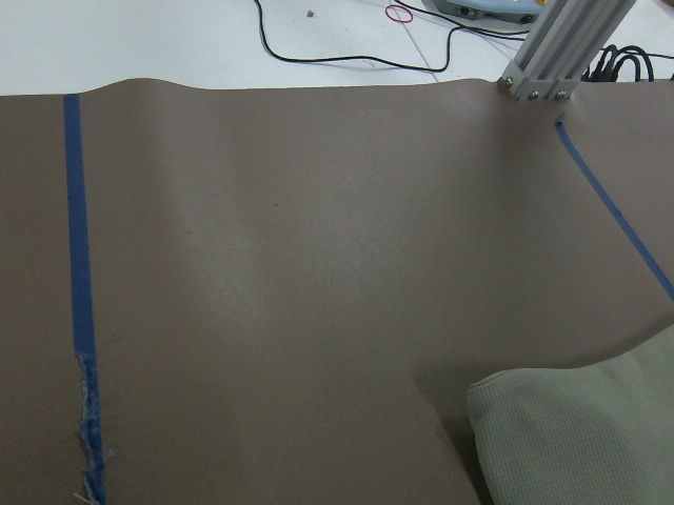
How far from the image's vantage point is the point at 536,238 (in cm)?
36.6

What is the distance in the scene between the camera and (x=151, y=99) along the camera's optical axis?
1.172ft

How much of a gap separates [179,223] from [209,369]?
0.098 metres

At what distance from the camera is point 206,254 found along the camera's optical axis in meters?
0.298

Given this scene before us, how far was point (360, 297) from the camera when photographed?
304 millimetres

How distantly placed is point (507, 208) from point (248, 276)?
0.679ft

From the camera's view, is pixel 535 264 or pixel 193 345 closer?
pixel 193 345

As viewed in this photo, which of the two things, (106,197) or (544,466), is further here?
(106,197)

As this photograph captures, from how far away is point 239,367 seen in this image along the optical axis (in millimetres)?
264

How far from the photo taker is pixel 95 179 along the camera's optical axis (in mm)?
310

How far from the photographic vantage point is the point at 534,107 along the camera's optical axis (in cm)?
45.7

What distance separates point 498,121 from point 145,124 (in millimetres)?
293

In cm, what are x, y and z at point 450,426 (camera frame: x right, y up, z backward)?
(6.2, -9.5, -27.1)

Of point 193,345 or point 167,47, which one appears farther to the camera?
point 167,47

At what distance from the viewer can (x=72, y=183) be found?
30.5cm

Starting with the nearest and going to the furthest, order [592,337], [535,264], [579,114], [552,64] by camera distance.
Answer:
1. [592,337]
2. [535,264]
3. [552,64]
4. [579,114]

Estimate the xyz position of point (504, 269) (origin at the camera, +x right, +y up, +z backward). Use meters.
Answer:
(0.117, -0.010, -0.342)

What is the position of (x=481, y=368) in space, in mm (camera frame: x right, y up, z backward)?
(87, -69, -296)

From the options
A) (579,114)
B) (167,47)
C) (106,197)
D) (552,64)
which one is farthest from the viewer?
(167,47)

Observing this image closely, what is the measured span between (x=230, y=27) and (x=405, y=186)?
37.4cm

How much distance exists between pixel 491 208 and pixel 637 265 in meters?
0.120

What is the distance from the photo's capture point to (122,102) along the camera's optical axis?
13.78 inches

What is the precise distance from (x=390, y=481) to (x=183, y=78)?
46.1cm
